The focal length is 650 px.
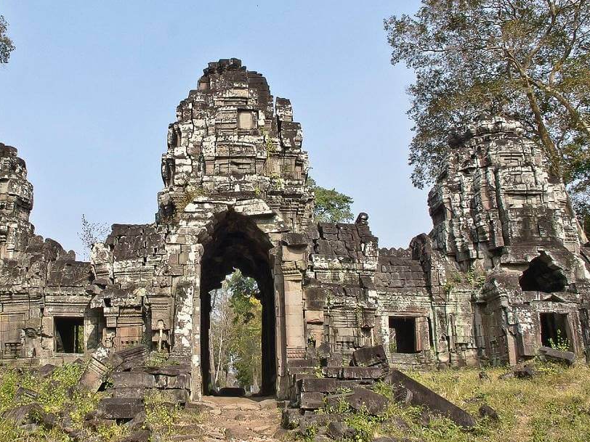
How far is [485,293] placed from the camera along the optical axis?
17.2 m

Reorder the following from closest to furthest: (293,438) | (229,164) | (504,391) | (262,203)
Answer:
(293,438) < (504,391) < (262,203) < (229,164)

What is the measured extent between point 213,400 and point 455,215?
904 cm

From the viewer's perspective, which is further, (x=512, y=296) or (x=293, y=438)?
(x=512, y=296)

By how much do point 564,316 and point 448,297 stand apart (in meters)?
2.81

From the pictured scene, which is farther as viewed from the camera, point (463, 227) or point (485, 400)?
point (463, 227)

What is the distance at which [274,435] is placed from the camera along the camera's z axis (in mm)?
9461

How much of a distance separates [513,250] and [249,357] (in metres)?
22.8

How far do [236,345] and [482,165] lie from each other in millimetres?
22546

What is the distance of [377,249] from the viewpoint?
1696cm

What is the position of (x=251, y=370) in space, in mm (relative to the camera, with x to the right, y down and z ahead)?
(-2560, 8785, 38220)

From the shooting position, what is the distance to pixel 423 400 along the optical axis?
9.48m

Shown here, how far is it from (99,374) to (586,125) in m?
17.2

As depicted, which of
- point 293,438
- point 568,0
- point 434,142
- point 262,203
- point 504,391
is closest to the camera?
point 293,438

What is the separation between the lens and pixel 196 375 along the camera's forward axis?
39.9 feet

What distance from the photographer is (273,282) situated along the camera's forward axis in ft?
47.8

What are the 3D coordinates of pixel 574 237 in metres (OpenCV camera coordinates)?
(7.37, 0.44, 17.69)

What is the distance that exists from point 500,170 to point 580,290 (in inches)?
148

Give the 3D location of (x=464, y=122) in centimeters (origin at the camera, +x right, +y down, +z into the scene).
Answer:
(608, -356, 2370)

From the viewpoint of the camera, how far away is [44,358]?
635 inches

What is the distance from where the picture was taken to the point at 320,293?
1270 centimetres

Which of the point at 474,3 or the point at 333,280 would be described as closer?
the point at 333,280

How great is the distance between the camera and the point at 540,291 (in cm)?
1715
